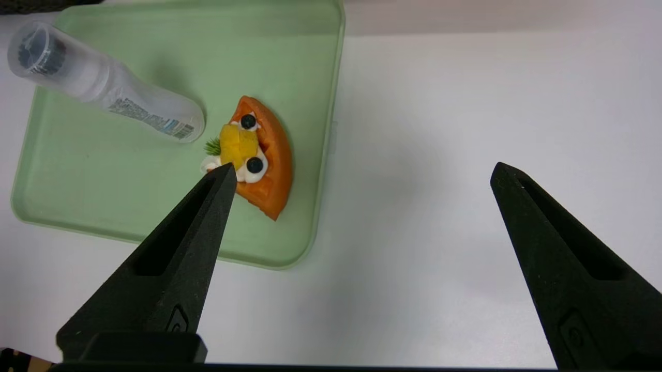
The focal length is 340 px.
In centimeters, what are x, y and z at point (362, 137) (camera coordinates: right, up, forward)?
(2.6, 4.6, 30.5)

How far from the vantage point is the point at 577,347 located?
0.073 metres

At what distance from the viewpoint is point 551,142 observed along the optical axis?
0.867 feet

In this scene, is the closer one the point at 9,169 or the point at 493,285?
the point at 493,285

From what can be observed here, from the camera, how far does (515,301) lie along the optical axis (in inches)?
9.98

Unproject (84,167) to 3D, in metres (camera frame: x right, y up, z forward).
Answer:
(-0.287, 0.024, 0.383)

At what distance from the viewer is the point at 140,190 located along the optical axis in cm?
35.7

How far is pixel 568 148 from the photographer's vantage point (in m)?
0.260

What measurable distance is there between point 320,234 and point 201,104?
19.0 centimetres

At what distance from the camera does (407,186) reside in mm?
288

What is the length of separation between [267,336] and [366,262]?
0.368ft

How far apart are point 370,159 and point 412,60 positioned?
99mm

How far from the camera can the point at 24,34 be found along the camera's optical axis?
8.35 inches

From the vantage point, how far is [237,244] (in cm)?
31.9

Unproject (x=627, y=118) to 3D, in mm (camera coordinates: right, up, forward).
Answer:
(224, 53, 253)

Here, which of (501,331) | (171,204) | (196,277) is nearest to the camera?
(196,277)

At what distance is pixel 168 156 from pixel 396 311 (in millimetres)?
275

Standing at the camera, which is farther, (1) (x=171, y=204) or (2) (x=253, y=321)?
(1) (x=171, y=204)

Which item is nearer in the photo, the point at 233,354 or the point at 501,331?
the point at 501,331

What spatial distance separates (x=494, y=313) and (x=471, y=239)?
5.8cm

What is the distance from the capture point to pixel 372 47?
316 millimetres

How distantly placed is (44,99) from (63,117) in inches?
1.75

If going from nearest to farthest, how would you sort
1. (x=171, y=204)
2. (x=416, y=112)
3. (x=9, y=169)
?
1. (x=416, y=112)
2. (x=171, y=204)
3. (x=9, y=169)
